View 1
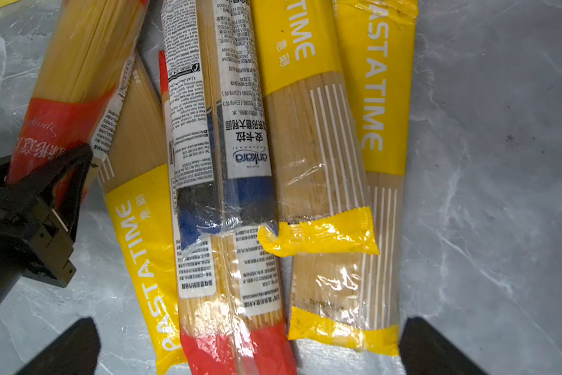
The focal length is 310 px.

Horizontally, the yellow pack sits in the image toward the left.
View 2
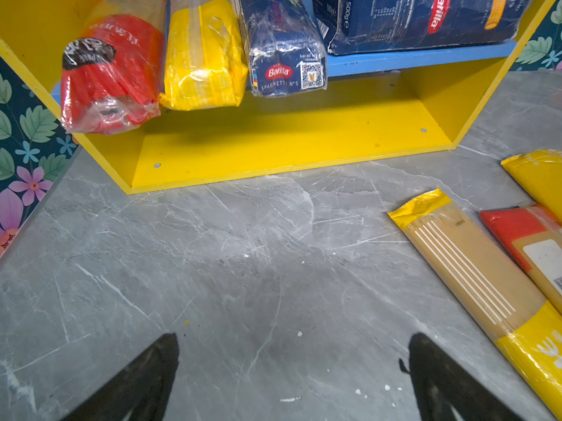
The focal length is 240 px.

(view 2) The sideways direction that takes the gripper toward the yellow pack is right.
